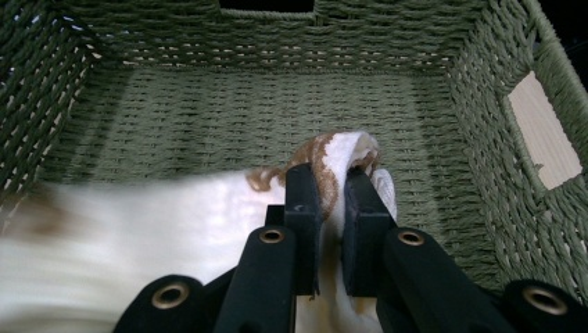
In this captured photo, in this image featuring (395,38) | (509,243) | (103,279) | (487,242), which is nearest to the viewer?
(103,279)

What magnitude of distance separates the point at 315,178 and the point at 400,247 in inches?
1.37

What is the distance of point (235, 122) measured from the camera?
0.291 meters

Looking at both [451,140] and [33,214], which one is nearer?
[33,214]

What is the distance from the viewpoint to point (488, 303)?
0.163ft

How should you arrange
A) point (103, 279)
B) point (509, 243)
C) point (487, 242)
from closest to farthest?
point (103, 279) < point (509, 243) < point (487, 242)

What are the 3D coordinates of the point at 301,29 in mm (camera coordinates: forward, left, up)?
(278, -7, 126)

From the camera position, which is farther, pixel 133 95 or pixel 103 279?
pixel 133 95

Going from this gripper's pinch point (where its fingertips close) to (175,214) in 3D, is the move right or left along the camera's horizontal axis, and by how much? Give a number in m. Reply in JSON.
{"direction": "left", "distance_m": 0.099}

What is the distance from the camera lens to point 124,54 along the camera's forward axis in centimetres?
30.4

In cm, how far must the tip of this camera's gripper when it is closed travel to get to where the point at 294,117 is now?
19.2

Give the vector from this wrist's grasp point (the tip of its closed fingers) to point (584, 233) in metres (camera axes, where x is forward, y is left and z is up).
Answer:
(0.052, -0.150, -0.030)

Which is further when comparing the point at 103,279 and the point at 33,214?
the point at 33,214

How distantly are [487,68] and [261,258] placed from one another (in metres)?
0.273

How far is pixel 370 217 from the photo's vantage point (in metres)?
0.072

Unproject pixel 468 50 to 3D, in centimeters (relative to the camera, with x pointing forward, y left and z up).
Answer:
(28.1, -16.4, 10.9)

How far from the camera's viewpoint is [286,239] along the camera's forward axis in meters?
0.067

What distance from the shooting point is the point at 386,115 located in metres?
0.300

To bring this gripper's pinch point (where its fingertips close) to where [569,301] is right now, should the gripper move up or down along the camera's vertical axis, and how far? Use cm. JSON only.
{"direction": "down", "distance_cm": 1.7}

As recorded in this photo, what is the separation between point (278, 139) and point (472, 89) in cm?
18.3

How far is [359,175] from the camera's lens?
93 mm

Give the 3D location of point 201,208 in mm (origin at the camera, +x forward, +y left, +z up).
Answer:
(236, 72, -33)

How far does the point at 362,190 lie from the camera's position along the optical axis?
83 millimetres

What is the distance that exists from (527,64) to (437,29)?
9.4 centimetres

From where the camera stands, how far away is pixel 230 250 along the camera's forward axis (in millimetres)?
225

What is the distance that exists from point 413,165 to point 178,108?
0.231m

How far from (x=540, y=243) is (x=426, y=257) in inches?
7.39
